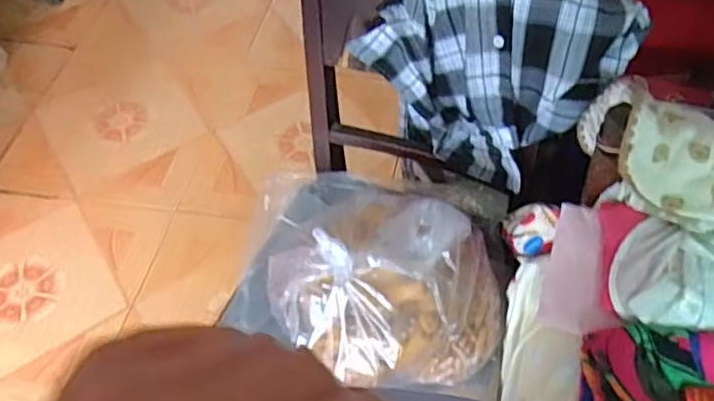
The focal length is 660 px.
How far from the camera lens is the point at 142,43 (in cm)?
190.3

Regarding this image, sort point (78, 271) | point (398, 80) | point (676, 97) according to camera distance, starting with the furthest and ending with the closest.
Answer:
1. point (78, 271)
2. point (676, 97)
3. point (398, 80)

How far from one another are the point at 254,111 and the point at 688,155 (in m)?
1.246

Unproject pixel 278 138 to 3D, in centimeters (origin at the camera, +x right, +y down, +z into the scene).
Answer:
(-18.8, -15.6, 169.2)

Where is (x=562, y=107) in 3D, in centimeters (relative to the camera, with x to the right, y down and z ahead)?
(25.5, -11.5, 78.4)

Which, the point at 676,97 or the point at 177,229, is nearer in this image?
the point at 676,97

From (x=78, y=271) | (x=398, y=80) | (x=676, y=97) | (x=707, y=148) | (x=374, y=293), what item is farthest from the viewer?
(x=78, y=271)

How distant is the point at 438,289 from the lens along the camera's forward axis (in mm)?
785

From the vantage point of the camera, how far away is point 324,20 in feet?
2.953

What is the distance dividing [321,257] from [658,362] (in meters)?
0.384

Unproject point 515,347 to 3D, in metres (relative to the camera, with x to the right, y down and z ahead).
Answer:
(0.206, 0.190, 0.836)

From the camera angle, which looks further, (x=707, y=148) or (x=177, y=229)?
(x=177, y=229)

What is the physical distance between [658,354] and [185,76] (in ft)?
4.813

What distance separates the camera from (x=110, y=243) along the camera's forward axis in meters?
1.583

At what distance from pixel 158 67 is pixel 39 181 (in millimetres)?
413

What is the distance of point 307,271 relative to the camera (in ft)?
2.662

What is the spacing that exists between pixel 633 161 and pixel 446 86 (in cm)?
28.6

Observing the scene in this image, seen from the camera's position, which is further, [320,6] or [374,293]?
[320,6]

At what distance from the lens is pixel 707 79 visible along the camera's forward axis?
1.643 meters

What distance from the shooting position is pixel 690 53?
5.346ft

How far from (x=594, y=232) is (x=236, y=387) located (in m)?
0.626

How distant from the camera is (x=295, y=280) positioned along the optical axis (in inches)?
32.69

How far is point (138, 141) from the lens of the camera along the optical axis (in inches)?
67.65
